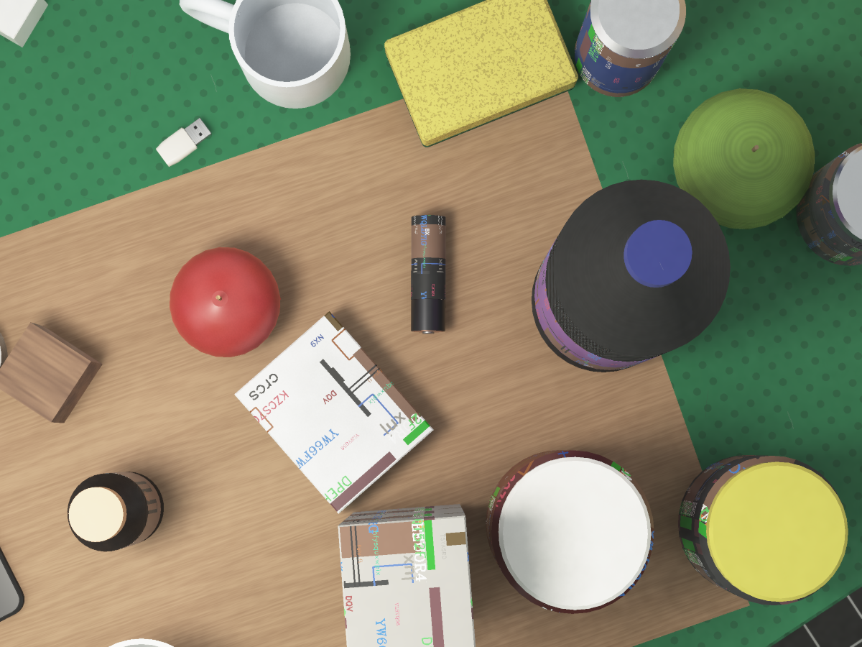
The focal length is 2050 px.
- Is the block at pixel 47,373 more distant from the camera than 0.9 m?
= Yes.
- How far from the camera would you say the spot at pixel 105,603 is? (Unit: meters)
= 1.25
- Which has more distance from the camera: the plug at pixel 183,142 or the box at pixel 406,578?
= plug
